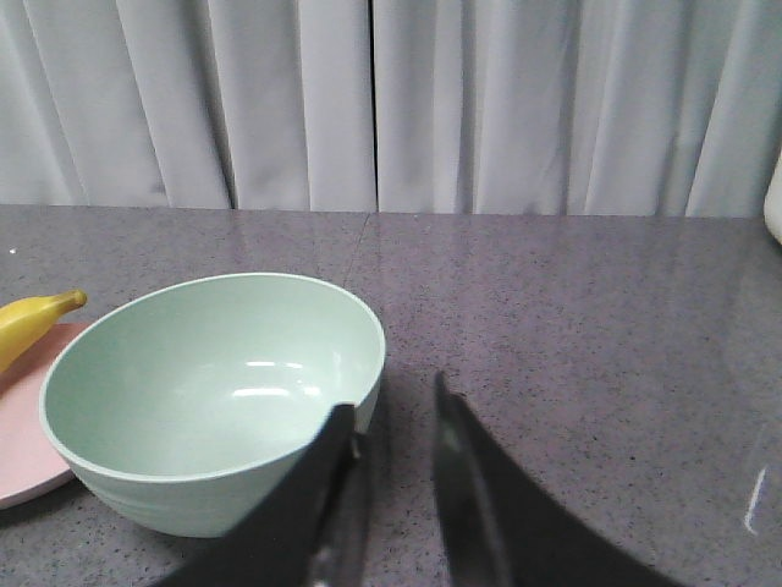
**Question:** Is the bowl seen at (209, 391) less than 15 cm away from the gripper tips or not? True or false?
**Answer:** false

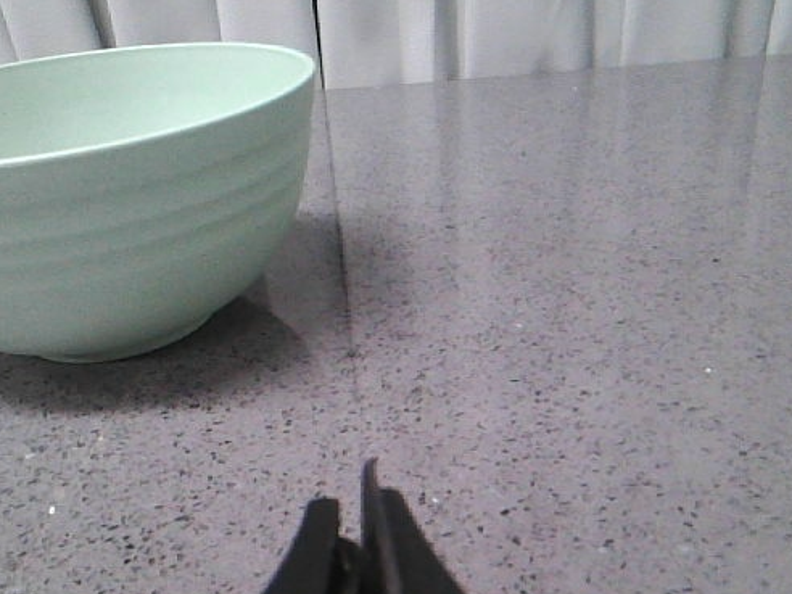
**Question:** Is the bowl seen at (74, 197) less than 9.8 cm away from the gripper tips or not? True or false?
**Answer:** false

